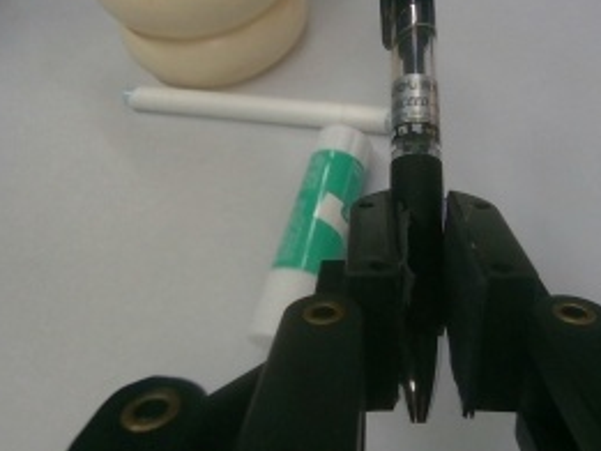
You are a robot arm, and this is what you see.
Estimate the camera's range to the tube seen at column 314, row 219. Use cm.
19.4

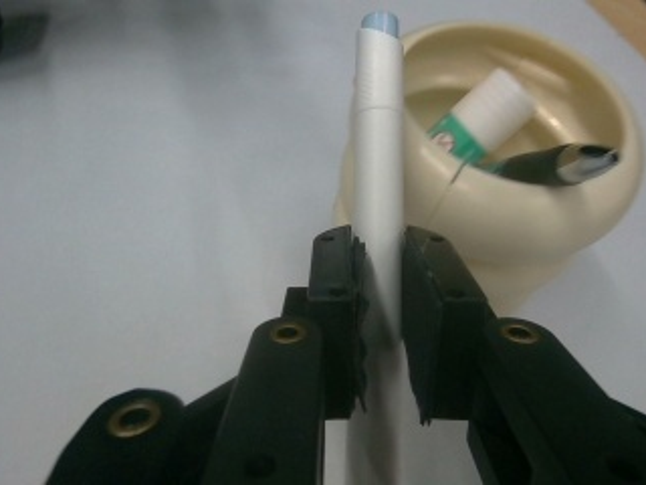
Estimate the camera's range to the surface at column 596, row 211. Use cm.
12.9

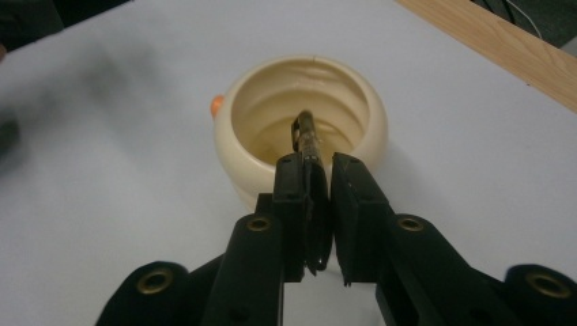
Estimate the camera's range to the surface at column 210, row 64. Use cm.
32.4

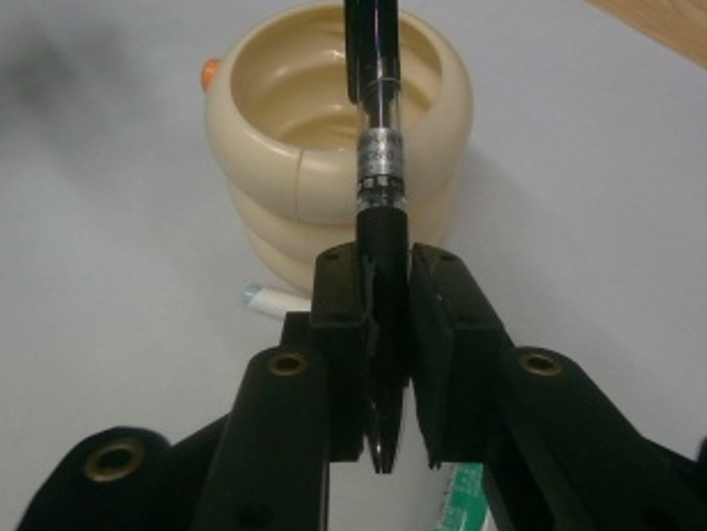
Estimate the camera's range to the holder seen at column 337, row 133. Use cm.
25.7

